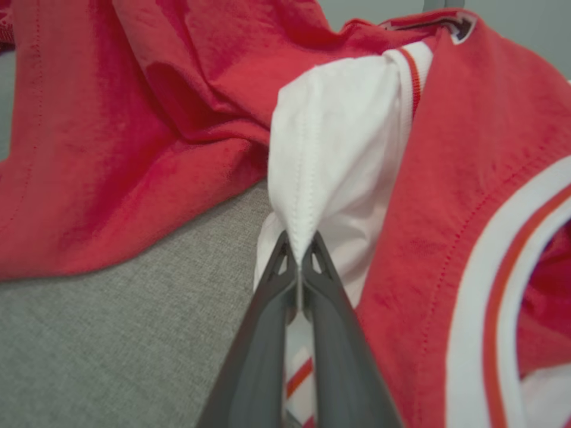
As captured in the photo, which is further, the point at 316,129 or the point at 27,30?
the point at 27,30

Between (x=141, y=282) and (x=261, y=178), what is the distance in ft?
0.257

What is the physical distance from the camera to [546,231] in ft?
0.275

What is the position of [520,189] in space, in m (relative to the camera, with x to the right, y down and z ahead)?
(0.077, -0.008, 0.094)

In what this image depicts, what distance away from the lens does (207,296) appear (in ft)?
0.408

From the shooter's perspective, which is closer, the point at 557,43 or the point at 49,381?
the point at 49,381

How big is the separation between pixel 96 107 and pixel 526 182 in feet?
0.590

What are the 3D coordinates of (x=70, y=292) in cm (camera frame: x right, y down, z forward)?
(-9.5, 3.5, 12.9)

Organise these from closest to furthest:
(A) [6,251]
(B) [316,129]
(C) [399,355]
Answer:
(C) [399,355]
(B) [316,129]
(A) [6,251]

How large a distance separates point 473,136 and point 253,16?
115 millimetres

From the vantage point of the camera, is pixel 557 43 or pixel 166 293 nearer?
pixel 166 293

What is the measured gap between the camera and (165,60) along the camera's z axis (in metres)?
0.129

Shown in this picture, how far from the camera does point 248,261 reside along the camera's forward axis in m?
0.133

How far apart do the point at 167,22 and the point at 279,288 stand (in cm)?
12.6

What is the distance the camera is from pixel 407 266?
90 mm

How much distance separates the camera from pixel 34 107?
0.449 feet

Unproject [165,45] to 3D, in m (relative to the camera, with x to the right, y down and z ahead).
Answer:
(-0.052, -0.074, 0.128)

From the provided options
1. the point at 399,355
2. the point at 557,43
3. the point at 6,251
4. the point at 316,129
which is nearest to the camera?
the point at 399,355

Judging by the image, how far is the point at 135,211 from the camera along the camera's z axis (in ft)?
0.470

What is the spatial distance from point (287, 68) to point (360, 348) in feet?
0.440

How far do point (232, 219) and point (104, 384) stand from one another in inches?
3.27

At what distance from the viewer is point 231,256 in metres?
0.135

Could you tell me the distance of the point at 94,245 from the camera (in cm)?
13.7
